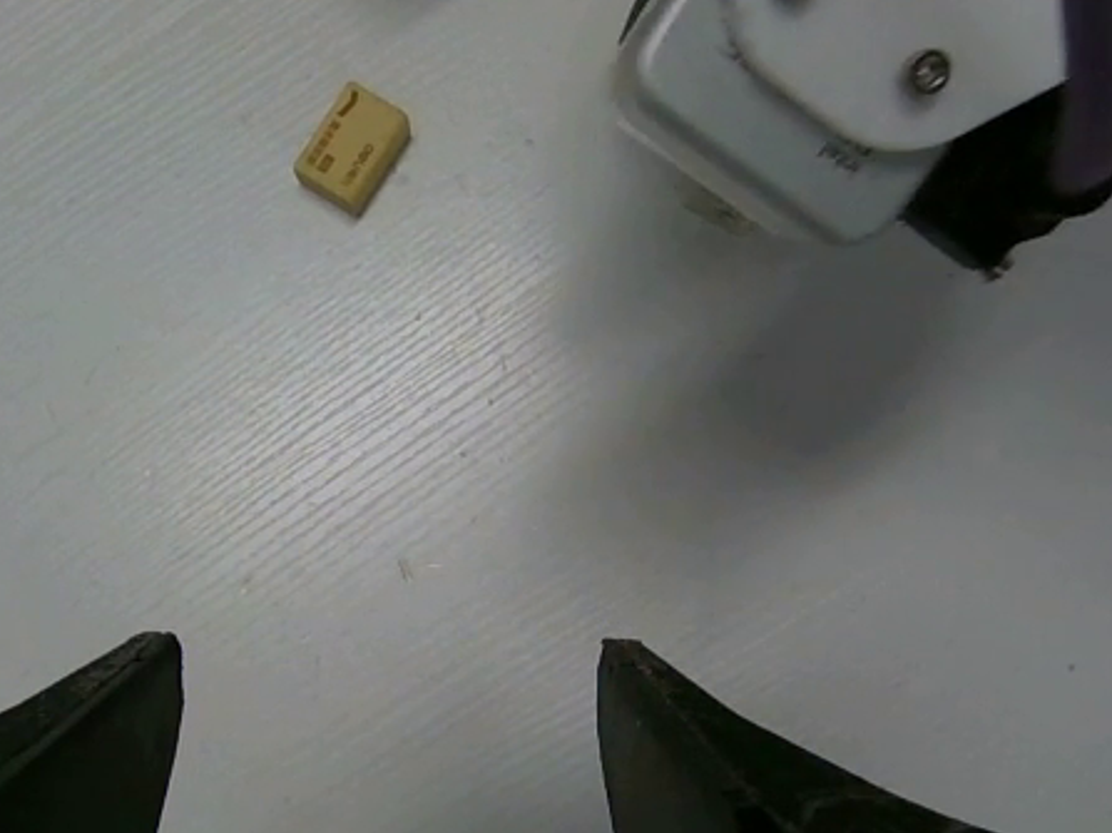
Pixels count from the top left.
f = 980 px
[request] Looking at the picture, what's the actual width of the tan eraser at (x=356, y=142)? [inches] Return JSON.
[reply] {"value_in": 1.0}
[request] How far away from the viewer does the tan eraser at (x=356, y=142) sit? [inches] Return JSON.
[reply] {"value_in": 11.6}
